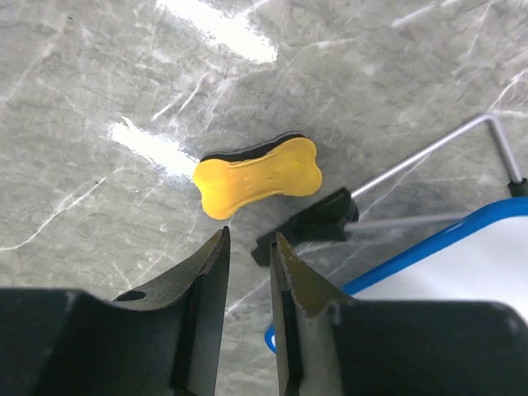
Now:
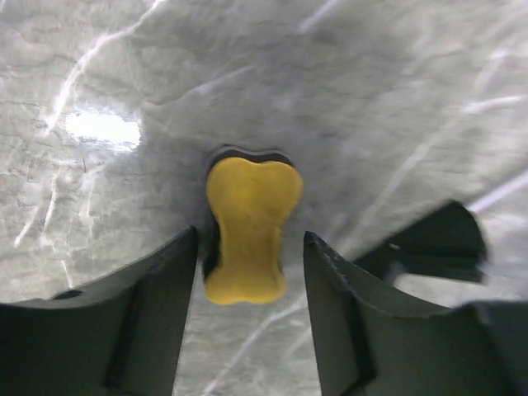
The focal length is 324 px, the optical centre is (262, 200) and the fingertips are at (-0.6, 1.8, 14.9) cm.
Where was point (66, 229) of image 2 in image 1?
[192, 118]
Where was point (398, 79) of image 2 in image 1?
[447, 76]
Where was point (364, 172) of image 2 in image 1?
[408, 138]
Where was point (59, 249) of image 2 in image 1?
[180, 132]
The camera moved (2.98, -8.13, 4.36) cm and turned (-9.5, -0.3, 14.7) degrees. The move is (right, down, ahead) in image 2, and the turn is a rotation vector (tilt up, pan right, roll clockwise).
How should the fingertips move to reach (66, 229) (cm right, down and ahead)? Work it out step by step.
In image 1: (192, 118)
Lens distortion: small
With the camera's turn undone = (192, 118) rotated by (9.5, 0.3, -14.7) degrees = (164, 80)
Parallax in y = 80 - 229 = -149 px
Pixels from centre = 80 - 200 = -120 px
Depth = (focal length * move down - pixels from centre * move ahead) / parallax = (324 * (-8.13) - (-120) * 4.36) / (-149) = (-2634.12 - (-523.2)) / (-149) = -2110.92 / (-149) = 14.2 cm
Right of the camera = (x - centre x) * depth / focal length = (66 - 262) * 14.2 / 324 = -8.6 cm
Down from the camera = (y - centre y) * depth / focal length = (229 - 200) * 14.2 / 324 = 1.3 cm
Offset = (right, down, depth) - fingertips = (-8.6, 1.3, 14.2) - (-0.6, 1.8, 14.9) = (-8.0, -0.5, -0.7) cm
Between the fingers? no
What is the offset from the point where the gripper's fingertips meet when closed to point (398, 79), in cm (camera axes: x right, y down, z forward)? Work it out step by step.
In image 1: (447, 76)
Lens distortion: small
With the camera's turn undone = (447, 76) rotated by (9.5, 0.3, -14.7) degrees = (419, -40)
Parallax in y = -40 - 79 = -119 px
Pixels from centre = -40 - 200 = -240 px
Depth = (focal length * move down - pixels from centre * move ahead) / parallax = (324 * (-8.13) - (-240) * 4.36) / (-119) = (-2634.12 - (-1046.4)) / (-119) = -1587.72 / (-119) = 13.3 cm
Right of the camera = (x - centre x) * depth / focal length = (398 - 262) * 13.3 / 324 = 5.6 cm
Down from the camera = (y - centre y) * depth / focal length = (79 - 200) * 13.3 / 324 = -5.0 cm
Offset = (right, down, depth) - fingertips = (5.6, -5.0, 13.3) - (-0.6, 1.8, 14.9) = (6.2, -6.8, -1.6) cm
Between the fingers? no
